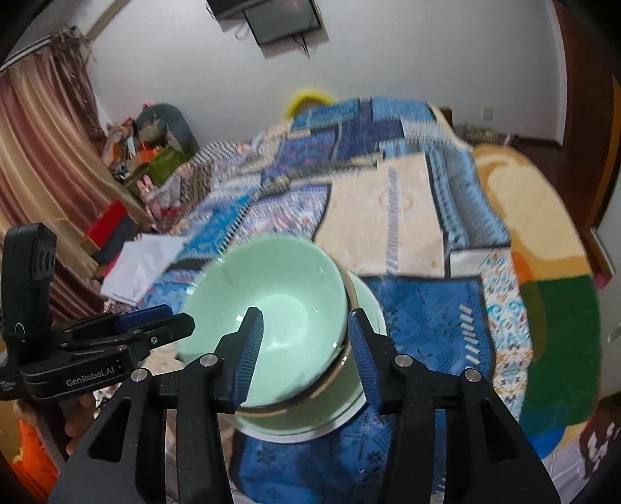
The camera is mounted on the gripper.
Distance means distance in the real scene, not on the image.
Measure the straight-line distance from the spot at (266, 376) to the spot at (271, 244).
0.112 meters
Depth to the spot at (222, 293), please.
0.222 meters
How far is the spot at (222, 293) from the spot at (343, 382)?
0.137 meters
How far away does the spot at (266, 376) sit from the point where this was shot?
0.167 meters
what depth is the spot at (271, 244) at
0.212 meters
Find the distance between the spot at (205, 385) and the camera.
0.063 meters
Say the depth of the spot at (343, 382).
0.166 meters
